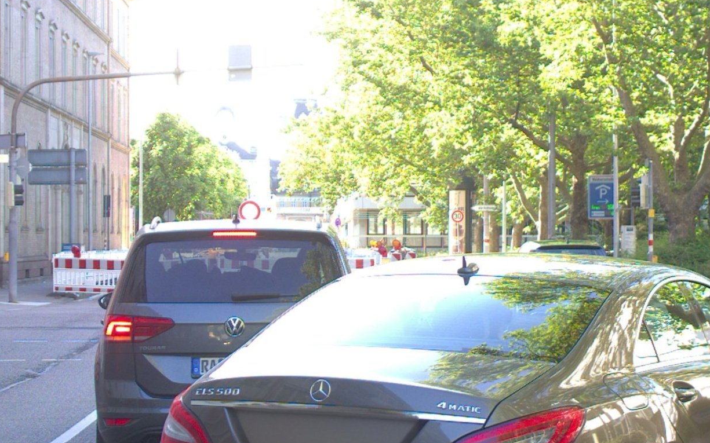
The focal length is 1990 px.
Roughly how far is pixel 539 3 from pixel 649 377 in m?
49.7

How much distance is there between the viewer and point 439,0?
7070 cm

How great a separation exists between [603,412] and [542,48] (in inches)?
2315

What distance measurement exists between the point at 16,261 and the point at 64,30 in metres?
12.7

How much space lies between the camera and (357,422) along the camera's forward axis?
22.7ft

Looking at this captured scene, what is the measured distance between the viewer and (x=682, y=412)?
7.18 m

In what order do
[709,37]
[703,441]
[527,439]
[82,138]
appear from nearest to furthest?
1. [527,439]
2. [703,441]
3. [709,37]
4. [82,138]

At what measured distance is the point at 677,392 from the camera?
7.55 meters

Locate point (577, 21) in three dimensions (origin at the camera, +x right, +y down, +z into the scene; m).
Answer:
(6.28, -5.61, 56.23)

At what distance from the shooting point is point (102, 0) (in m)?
78.8

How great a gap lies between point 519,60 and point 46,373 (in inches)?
1751

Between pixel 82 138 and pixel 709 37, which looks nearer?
pixel 709 37

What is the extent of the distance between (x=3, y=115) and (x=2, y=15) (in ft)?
9.19

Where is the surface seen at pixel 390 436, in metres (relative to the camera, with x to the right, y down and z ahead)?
(0.12, 0.74, 6.82)

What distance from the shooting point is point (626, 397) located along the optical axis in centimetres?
725

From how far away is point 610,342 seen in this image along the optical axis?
7.38 meters

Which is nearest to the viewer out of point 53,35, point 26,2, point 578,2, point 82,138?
point 578,2

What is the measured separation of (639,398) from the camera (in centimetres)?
733

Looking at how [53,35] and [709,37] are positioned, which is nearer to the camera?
[709,37]

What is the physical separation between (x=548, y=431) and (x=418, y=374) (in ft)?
1.65

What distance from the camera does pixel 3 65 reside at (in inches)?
2204

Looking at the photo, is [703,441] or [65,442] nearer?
[703,441]

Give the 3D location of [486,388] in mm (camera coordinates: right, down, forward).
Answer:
(451, 569, 6797)
